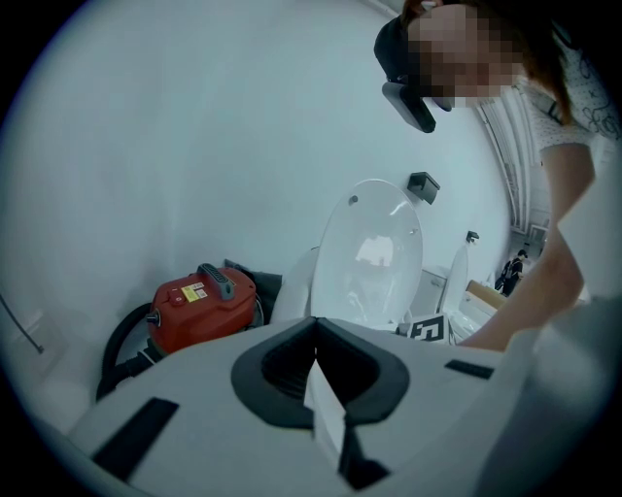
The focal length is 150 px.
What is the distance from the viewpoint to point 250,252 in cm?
61.3

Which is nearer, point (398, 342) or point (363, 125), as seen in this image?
point (398, 342)

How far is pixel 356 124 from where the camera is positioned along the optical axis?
562mm

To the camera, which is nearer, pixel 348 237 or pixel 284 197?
pixel 348 237

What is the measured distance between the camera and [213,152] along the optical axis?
1.498 feet

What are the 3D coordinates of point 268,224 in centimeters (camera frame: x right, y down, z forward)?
(-18.8, -9.6, 60.3)

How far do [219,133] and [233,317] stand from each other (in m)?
0.66

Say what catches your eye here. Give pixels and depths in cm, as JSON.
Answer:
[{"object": "red vacuum cleaner", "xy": [201, 307], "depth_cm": 26.7}]

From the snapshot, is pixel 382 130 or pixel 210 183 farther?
pixel 382 130

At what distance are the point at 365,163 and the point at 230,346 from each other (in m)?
0.79

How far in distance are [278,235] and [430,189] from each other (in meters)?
0.84

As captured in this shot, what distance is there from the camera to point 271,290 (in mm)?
518

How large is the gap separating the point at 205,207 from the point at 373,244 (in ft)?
2.07

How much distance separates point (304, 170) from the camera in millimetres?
577

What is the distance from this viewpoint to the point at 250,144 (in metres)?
0.49

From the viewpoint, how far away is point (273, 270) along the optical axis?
663mm

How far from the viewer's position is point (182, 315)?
0.746 feet

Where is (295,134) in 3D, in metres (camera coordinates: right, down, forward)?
(-0.072, -0.471, 0.521)
